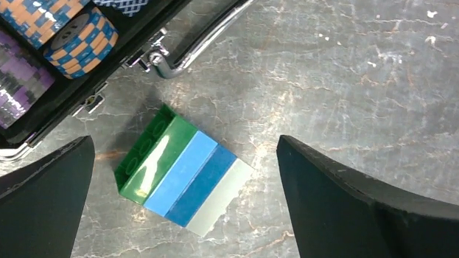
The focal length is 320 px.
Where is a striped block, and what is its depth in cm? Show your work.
Location: (180, 175)
Edge pixels: (135, 144), (225, 209)
Apparent span = √((225 − 135)² + (209 − 144)²) = 111 px
Physical span ≈ 8.1 cm
Distance = focal length × physical span ÷ apparent span = 320 × 8.1 ÷ 111 = 23.4 cm
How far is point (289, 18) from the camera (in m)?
0.250
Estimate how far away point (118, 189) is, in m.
0.211
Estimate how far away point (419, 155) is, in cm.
33.7
